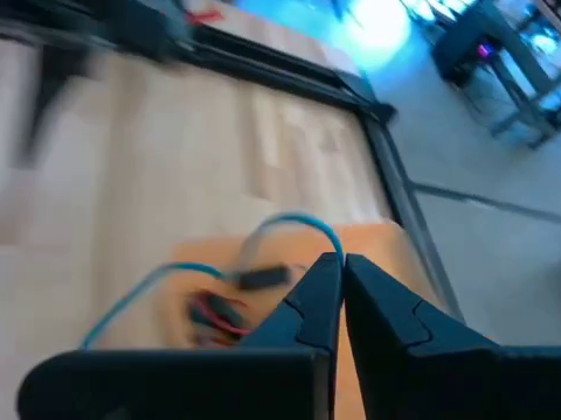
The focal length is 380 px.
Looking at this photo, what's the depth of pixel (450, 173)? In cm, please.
232.1 cm.
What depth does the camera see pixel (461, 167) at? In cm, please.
Pixel (461, 167) sits about 242.7 cm away.
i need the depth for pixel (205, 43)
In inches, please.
Around 20.2 in.
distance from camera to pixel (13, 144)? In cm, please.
I'd say 34.9 cm.
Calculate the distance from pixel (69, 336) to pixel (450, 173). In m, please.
Around 2.395 m, point to point.
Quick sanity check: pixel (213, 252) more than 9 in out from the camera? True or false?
true
